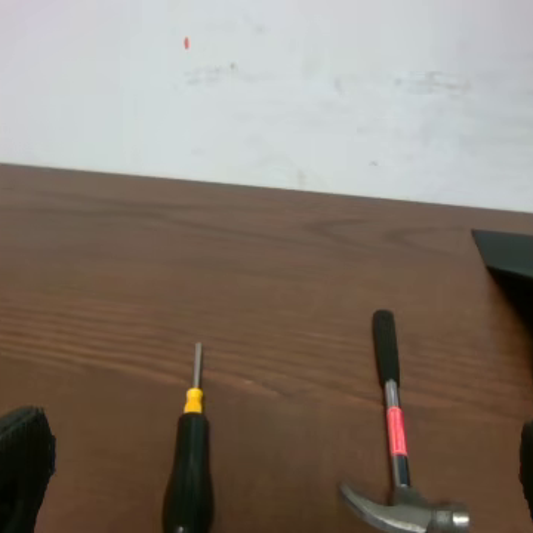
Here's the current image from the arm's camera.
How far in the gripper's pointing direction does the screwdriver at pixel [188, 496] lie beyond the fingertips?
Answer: about 3.7 in
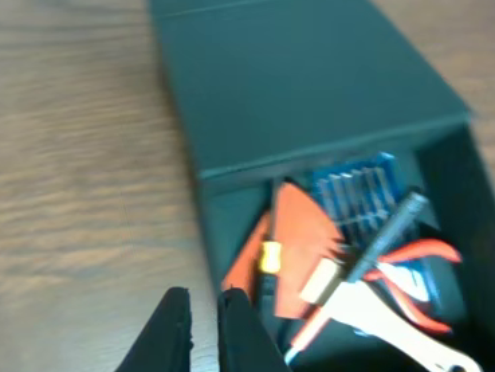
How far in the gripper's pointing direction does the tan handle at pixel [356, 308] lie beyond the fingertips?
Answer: about 6.3 in
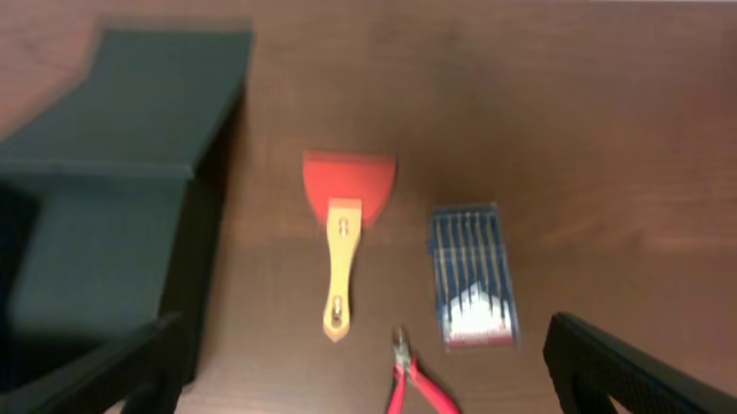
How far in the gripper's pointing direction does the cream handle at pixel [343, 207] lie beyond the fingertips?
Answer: about 10.8 in
